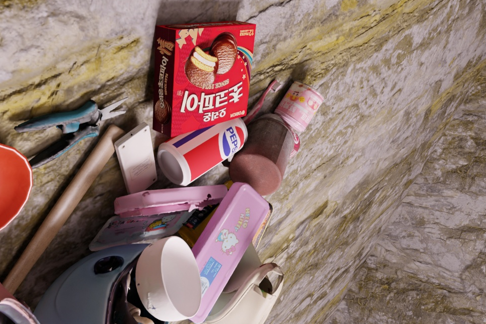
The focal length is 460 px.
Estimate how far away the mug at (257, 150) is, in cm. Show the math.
Edge pixels: (276, 114), (243, 182)
Physical size ≈ 12.6 cm
Apparent size = √((276 − 243)² + (182 − 114)²) = 76 px
Depth = focal length × physical size / apparent size = 460 × 12.6 / 76 = 76.3 cm
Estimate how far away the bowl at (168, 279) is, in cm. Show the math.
Edge pixels: (171, 236), (171, 321)
Physical size ≈ 11.0 cm
Apparent size = 321 − 236 = 85 px
Depth = focal length × physical size / apparent size = 460 × 11.0 / 85 = 59.5 cm
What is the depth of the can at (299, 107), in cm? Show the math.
Edge pixels: (311, 87), (287, 123)
Physical size ≈ 8.2 cm
Apparent size = √((311 − 287)² + (123 − 87)²) = 43 px
Depth = focal length × physical size / apparent size = 460 × 8.2 / 43 = 87.7 cm
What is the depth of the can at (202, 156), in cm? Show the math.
Edge pixels: (161, 171), (246, 128)
Physical size ≈ 14.3 cm
Apparent size = √((246 − 161)² + (171 − 128)²) = 95 px
Depth = focal length × physical size / apparent size = 460 × 14.3 / 95 = 69.2 cm
